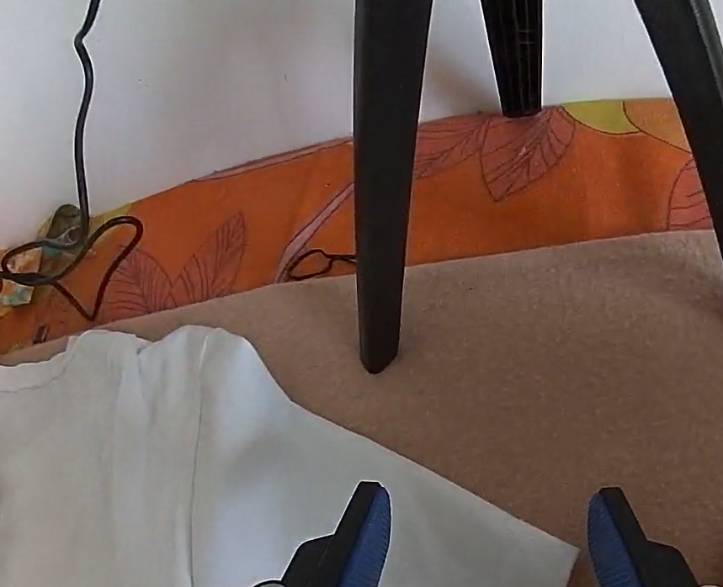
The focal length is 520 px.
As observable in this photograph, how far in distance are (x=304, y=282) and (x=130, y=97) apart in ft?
0.495

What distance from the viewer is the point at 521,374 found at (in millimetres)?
140

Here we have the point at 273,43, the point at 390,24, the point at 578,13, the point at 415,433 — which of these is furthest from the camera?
the point at 273,43

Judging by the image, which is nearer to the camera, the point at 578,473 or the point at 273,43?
the point at 578,473

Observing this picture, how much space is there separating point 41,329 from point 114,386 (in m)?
0.127

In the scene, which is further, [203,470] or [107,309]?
[107,309]

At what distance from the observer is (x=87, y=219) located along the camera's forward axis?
303mm

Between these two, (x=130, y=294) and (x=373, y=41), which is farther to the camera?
(x=130, y=294)

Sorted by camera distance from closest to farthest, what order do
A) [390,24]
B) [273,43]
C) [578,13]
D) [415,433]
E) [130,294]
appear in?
1. [390,24]
2. [415,433]
3. [578,13]
4. [273,43]
5. [130,294]

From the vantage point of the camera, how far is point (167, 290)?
0.232 metres

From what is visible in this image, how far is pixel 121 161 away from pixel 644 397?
0.954 ft

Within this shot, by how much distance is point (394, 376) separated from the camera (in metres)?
0.157

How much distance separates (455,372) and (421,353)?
13 mm

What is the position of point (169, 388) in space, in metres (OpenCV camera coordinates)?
(-0.069, 0.031, 0.173)

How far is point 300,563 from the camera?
0.278ft

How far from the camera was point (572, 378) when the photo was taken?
13.3 cm

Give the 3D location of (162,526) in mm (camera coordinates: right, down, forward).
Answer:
(-68, 70, 147)

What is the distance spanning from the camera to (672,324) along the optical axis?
12.9 cm

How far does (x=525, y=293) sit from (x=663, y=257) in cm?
4.6

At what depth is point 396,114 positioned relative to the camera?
0.349 ft

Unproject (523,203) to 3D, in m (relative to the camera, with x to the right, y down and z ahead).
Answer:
(0.056, -0.033, 0.178)

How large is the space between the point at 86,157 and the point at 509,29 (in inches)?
9.72

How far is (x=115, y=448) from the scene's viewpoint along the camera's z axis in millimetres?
172
